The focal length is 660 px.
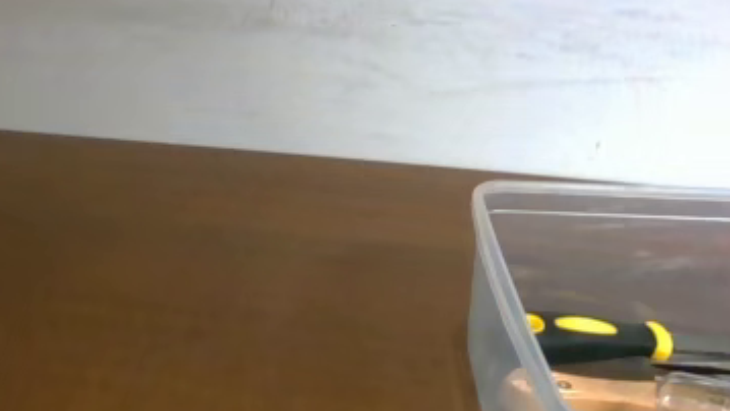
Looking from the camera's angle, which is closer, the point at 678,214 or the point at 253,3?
the point at 678,214

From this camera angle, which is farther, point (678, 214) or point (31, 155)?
point (31, 155)

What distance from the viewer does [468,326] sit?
1.319ft

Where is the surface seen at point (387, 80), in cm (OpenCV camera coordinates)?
(1.8, -11.0, 60.4)

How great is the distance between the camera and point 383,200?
22.28 inches

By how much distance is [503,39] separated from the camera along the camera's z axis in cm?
58.1

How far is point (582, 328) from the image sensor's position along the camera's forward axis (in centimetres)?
37.7

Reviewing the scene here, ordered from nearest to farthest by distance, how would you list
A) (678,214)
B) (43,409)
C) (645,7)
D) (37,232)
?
(43,409) < (678,214) < (37,232) < (645,7)

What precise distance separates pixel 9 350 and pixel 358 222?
0.270m

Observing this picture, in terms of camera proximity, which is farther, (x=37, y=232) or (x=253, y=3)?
(x=253, y=3)

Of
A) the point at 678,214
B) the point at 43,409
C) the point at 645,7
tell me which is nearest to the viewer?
the point at 43,409

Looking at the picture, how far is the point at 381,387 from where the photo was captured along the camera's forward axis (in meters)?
0.361

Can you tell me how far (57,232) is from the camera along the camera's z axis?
0.486 meters

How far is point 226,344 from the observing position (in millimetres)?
383

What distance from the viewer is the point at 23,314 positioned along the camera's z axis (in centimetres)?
39.5

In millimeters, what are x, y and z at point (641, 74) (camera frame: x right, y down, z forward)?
(228, -107, 584)

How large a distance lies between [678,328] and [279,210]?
0.296m

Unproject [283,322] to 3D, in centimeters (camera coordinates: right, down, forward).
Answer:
(-5.2, 7.3, 40.7)

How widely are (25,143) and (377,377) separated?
1.519ft

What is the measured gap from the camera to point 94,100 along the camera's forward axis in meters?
0.637

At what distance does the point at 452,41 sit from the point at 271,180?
0.195m

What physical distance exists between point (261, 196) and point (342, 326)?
0.614ft

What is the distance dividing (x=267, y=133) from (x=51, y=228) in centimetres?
22.3
